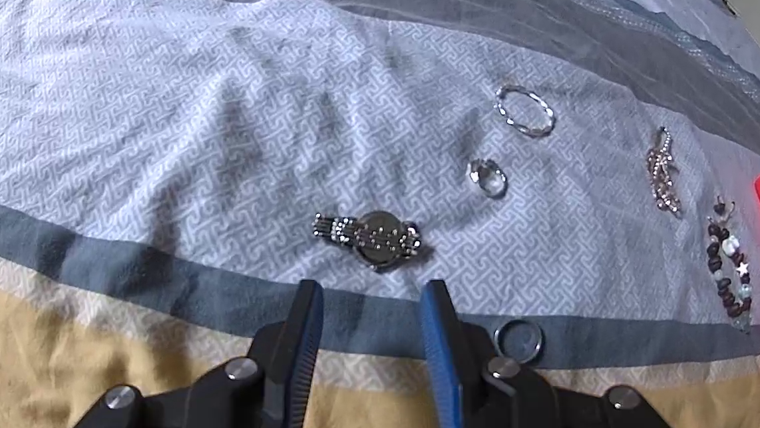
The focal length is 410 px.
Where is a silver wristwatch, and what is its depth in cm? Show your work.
Location: (371, 238)
Opposite edges: (317, 213), (416, 256)
Apparent span = sqrt((416 - 317)**2 + (256 - 213)**2) = 108 px
Actual span ~ 4.5 cm
Depth = focal length * actual span / apparent span = 410 * 4.5 / 108 = 17.1 cm
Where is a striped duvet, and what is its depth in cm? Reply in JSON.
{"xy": [125, 83], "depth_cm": 18.4}
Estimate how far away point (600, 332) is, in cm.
15.9
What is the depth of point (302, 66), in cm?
21.2
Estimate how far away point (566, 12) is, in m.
0.331
